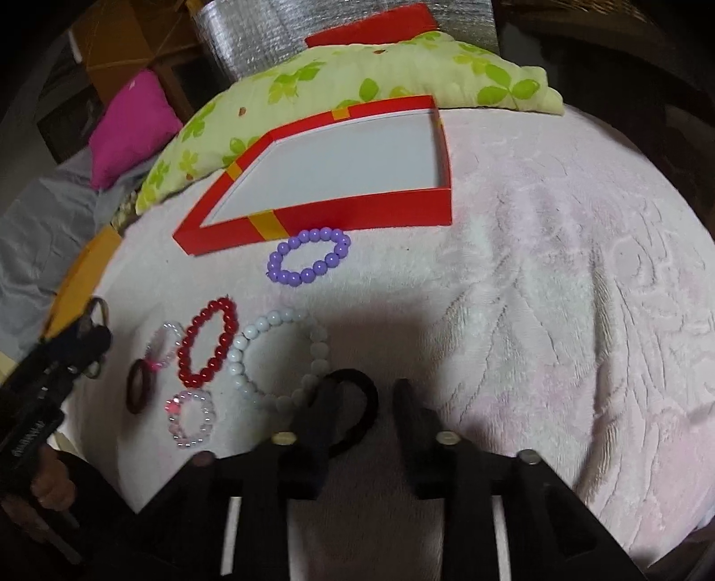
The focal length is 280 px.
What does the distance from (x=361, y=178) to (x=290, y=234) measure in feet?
0.281

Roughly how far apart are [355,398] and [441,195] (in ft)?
0.427

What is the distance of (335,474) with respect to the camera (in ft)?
0.370

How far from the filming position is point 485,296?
14.0 centimetres

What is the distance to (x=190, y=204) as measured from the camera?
1.179ft

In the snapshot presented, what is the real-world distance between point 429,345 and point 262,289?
0.123 m

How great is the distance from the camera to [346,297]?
163 mm

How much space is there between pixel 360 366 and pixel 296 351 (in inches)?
1.59

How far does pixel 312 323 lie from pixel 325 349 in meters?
0.020

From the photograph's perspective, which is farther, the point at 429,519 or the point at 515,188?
the point at 515,188

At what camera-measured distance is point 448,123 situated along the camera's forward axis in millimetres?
283

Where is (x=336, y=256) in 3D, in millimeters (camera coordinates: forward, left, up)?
(177, 17, 39)

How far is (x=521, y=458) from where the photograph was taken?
0.065 m

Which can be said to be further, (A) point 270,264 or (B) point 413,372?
(A) point 270,264

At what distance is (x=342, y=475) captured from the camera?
112mm

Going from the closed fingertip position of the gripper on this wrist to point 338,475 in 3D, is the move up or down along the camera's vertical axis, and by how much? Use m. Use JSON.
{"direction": "down", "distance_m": 0.038}

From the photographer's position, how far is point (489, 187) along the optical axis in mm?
194

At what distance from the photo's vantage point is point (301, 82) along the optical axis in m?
0.323

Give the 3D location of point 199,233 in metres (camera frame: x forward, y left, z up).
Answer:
(0.218, 0.153, 0.077)

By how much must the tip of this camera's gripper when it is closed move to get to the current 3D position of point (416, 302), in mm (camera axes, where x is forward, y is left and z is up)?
(20, -29, 44)

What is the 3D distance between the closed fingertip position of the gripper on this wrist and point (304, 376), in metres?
0.035

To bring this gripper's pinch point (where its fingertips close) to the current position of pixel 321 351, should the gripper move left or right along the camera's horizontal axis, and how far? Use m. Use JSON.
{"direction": "left", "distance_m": 0.023}

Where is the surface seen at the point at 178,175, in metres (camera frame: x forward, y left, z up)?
(0.415, 0.374, 0.286)

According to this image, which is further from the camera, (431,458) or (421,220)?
(421,220)

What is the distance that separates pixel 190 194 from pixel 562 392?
0.571 metres

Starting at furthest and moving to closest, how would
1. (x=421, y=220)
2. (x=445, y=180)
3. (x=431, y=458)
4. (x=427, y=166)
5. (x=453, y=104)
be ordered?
(x=453, y=104) → (x=427, y=166) → (x=445, y=180) → (x=421, y=220) → (x=431, y=458)

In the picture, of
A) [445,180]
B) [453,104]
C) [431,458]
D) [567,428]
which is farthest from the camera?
[453,104]
